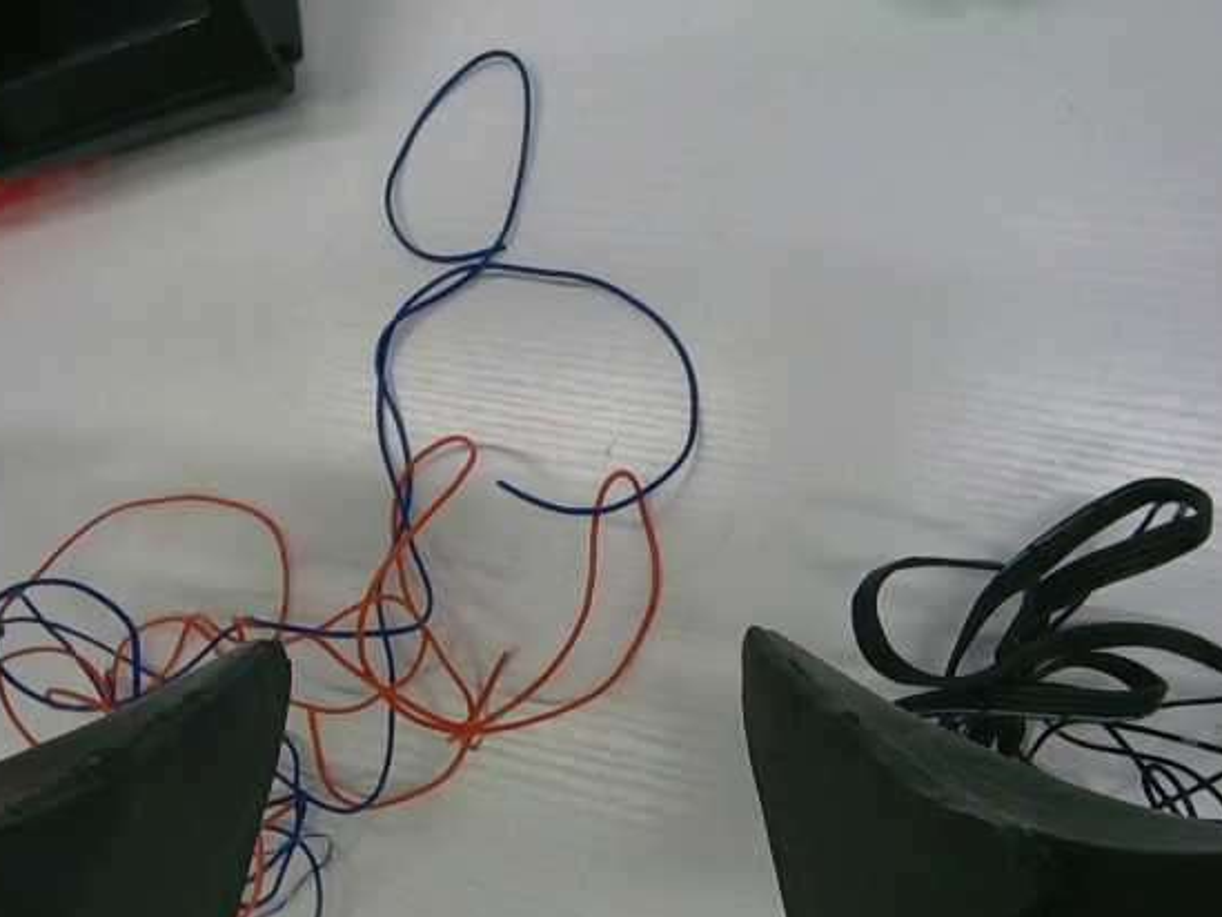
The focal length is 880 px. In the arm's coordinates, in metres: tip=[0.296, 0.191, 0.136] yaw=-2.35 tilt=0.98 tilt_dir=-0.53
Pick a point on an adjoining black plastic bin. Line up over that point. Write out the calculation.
Adjoining black plastic bin: at (41, 83)
Spot straight below the gripper: (659, 627)
Offset right in the image ≈ -0.179 m
Offset up in the image ≈ 0.172 m
Image right, in the arm's axes = (cos(yaw), sin(yaw)) = (cos(-2.35), sin(-2.35)) = (-0.703, -0.711)
Image up, in the arm's axes = (-sin(yaw), cos(yaw)) = (0.711, -0.703)
Move = offset right × image right + offset up × image up = -0.179 × (-0.703, -0.711) + 0.172 × (0.711, -0.703) = (0.248, 0.006) m
New position = tip + move = (0.296, 0.191) + (0.248, 0.006) = (0.544, 0.197) m
Length of the move = √(0.248² + 0.006²) = 0.248 m
Lined up to begin with (within 0.02 m)? 0.248 ≥ 0.02, so no
